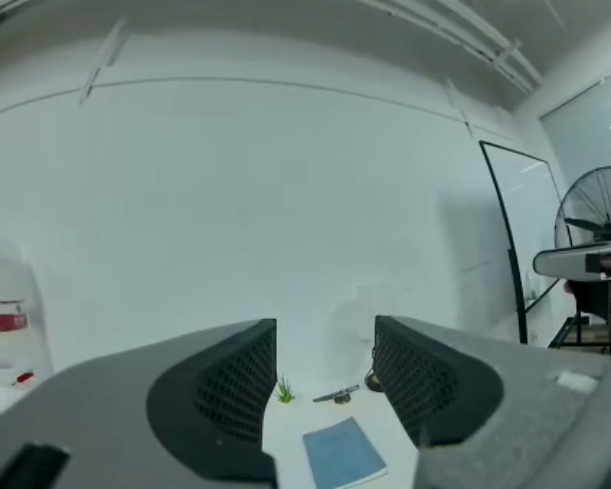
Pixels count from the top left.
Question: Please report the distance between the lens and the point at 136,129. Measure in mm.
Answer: 744 mm

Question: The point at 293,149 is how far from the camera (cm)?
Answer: 90.9 cm

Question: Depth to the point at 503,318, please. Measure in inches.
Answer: 43.6 in

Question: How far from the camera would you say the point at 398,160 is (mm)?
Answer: 1049 mm

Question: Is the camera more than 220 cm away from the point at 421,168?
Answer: Nope

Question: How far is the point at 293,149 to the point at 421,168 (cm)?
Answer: 75.1 cm

